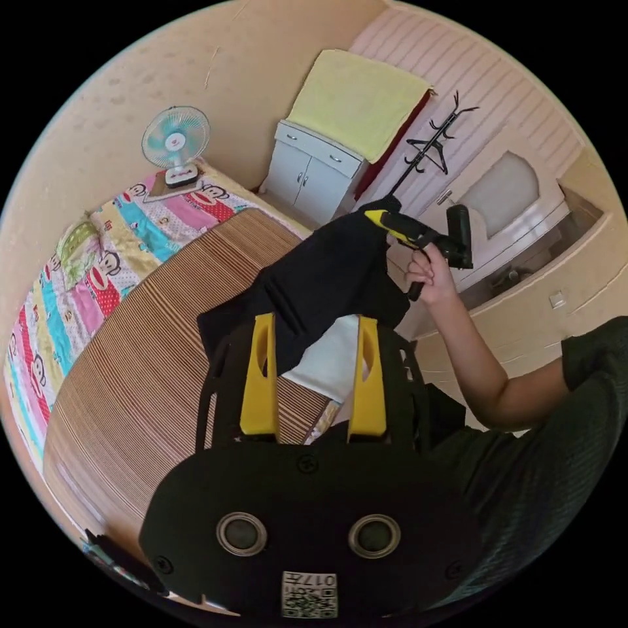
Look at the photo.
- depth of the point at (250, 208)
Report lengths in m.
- About 0.779 metres.
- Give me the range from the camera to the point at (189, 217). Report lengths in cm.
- About 66.4 centimetres.
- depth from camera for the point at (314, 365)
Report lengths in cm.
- About 47.4 centimetres.
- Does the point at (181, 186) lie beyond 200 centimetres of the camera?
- No.
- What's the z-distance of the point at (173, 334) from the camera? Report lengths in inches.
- About 17.8 inches.
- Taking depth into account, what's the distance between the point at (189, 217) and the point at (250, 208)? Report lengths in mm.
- About 303 millimetres.
